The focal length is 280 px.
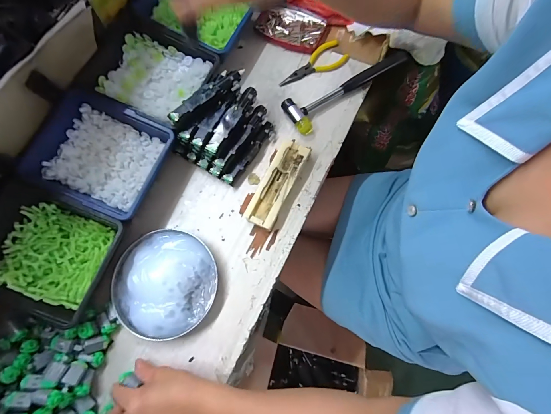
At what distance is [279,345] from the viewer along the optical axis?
73.1cm

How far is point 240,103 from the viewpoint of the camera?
0.413m

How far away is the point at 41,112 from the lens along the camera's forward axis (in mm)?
375

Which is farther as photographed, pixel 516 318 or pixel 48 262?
pixel 48 262

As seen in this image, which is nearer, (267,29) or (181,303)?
(181,303)

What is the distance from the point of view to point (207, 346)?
375mm

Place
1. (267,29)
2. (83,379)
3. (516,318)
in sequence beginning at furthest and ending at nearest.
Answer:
1. (267,29)
2. (83,379)
3. (516,318)

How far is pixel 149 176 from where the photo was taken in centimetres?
39.4

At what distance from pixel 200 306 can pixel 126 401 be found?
12.7 centimetres

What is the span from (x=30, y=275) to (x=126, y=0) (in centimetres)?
43.1

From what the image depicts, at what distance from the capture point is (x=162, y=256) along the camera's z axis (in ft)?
1.256

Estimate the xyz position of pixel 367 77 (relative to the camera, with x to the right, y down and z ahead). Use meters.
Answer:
(0.155, -0.219, 0.468)

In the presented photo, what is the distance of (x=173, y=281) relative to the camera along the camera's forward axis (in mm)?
372

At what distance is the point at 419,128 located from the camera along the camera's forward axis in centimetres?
85.8

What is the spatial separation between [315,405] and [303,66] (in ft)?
1.634

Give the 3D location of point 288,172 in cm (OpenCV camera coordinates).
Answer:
(1.9, -5.2, 41.8)

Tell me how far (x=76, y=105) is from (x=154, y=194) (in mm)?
164

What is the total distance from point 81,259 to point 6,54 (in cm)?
25.6

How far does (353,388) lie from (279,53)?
81.4 cm

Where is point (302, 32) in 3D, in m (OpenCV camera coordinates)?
(0.049, -0.319, 0.505)

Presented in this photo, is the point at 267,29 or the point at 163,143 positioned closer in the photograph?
the point at 163,143

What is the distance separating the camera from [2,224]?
366mm

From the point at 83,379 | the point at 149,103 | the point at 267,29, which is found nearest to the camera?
the point at 83,379
